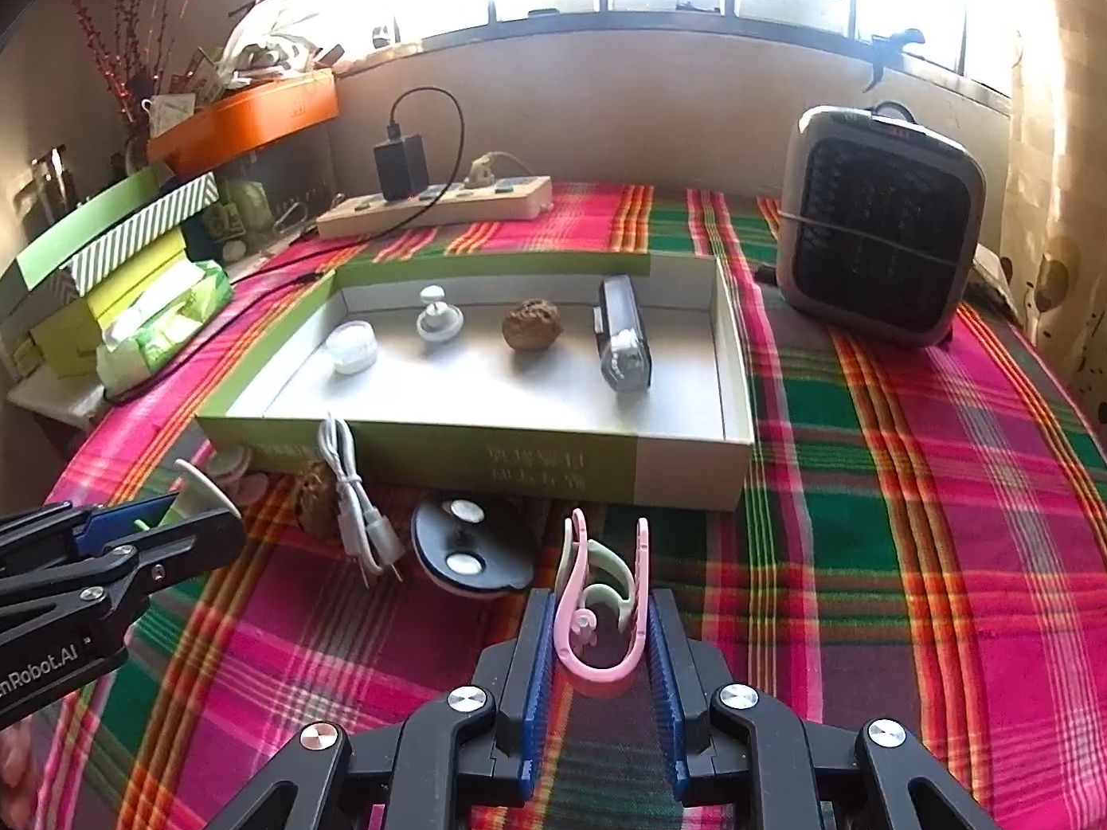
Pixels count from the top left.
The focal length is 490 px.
1. Consider the pink clip at <600, 624>. Is the heater at <882, 222> to its right or its left in the image?
Right.
2. The gripper's maximum opening is 20 mm. Is the dark round case at <472, 545> too wide to go between the fingers?
Yes.
3. To bring the heater at <882, 222> to the dark round case at <472, 545>, should the robot move it toward the left or the right side of the image?
Left.
4. Using the pink clip at <600, 624> as the baseline, is the heater at <882, 222> closer to the camera or farther from it?
Farther.
5. Quick one: in the image, is the dark round case at <472, 545> down or up from the heater at <882, 222>?
Down.
